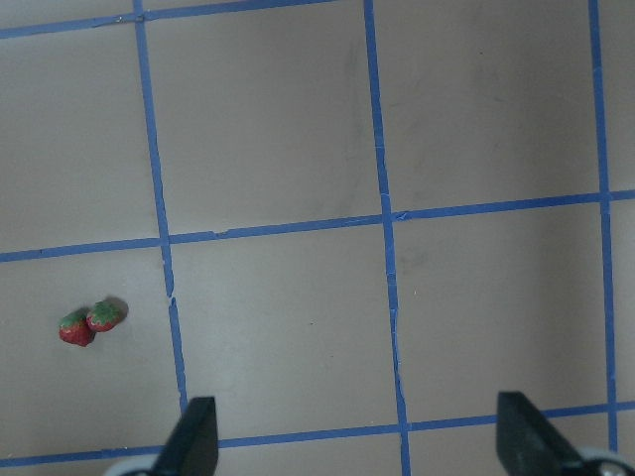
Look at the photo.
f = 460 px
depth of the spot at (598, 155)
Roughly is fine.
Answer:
From the lens, the spot at (598, 155) is about 49 centimetres away.
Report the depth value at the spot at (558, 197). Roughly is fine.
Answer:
From the look of it, the spot at (558, 197) is 50 centimetres from the camera.
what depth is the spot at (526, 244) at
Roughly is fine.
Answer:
The spot at (526, 244) sits 50 centimetres from the camera.
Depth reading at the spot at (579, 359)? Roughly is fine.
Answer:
Measured from the camera, the spot at (579, 359) is 51 centimetres away.
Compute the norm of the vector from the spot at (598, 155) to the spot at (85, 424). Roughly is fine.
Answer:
The real-world distance between the spot at (598, 155) and the spot at (85, 424) is approximately 64 centimetres.
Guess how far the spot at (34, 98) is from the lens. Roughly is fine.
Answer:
The spot at (34, 98) has a depth from the camera of 49 centimetres.
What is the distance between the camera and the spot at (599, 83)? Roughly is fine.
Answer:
The estimated depth of the spot at (599, 83) from the camera is 49 centimetres.
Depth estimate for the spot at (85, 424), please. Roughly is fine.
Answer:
From the lens, the spot at (85, 424) is about 52 centimetres away.
